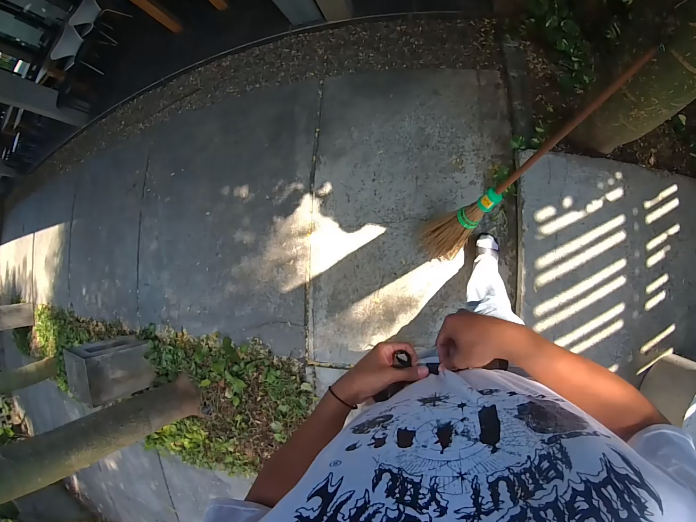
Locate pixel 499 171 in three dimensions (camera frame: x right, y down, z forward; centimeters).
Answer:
(68.9, -42.6, 135.9)

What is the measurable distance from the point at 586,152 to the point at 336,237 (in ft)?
4.288

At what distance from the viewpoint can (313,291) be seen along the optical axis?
64.85 inches

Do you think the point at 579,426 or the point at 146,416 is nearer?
the point at 579,426

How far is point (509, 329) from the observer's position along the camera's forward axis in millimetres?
405

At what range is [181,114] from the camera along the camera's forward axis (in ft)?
6.389

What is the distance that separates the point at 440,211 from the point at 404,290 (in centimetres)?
41.2

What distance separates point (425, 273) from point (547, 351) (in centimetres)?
113.0

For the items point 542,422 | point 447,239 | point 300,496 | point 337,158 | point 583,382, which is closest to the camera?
point 300,496

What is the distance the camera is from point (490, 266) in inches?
48.61

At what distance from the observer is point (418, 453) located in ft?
0.725

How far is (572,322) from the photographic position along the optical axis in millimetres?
1119

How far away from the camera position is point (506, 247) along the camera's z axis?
1.388 meters

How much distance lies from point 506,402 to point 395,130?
152.5 centimetres

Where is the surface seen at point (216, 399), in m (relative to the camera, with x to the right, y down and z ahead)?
(-0.821, 0.823, 1.752)

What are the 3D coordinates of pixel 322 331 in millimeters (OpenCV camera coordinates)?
(-129, 350, 1612)

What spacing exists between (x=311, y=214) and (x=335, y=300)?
44.9cm

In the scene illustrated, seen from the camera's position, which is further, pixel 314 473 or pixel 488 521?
pixel 314 473

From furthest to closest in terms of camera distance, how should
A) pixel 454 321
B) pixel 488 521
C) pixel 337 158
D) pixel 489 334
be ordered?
pixel 337 158 → pixel 454 321 → pixel 489 334 → pixel 488 521

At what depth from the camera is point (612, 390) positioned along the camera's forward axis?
0.279m

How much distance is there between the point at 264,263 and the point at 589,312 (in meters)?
1.606

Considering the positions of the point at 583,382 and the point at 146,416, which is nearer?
the point at 583,382

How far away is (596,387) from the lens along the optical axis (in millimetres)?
293
